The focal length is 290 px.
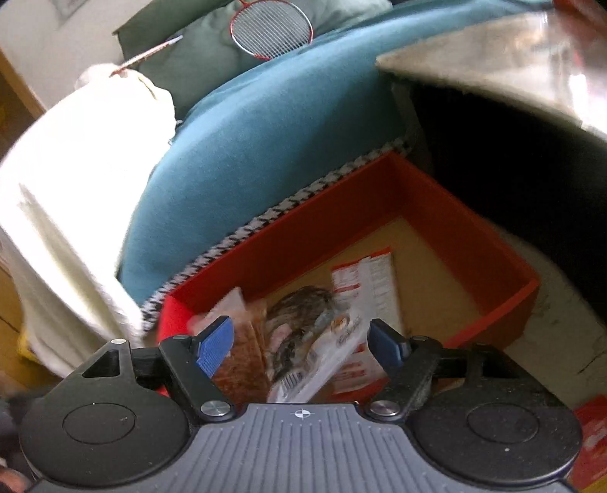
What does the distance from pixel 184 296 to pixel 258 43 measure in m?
0.639

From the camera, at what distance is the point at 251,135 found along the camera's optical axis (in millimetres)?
251

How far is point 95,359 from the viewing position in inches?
2.58

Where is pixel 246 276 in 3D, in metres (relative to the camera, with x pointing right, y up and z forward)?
(-0.058, -0.030, 0.289)

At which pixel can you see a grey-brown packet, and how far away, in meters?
[302,324], 0.216 meters

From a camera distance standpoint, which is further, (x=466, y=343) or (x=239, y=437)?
(x=466, y=343)

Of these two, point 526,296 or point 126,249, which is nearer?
point 526,296

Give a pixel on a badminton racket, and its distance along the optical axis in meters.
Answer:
(272, 28), 0.577 meters

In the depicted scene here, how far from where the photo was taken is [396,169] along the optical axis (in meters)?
0.242

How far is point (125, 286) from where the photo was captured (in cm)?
27.0

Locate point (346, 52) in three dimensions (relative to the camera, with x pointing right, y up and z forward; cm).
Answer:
(4.6, 21.0, 25.6)

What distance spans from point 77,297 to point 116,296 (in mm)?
67

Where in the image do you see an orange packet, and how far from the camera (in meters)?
[241,362], 0.221 meters

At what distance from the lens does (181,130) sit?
53.1 cm

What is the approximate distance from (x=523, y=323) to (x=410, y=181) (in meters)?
0.144

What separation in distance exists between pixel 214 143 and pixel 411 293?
0.744ft

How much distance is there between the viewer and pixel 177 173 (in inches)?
10.58

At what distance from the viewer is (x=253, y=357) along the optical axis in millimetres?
217

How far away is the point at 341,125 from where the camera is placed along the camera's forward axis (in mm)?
250

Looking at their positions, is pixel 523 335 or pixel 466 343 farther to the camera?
pixel 523 335
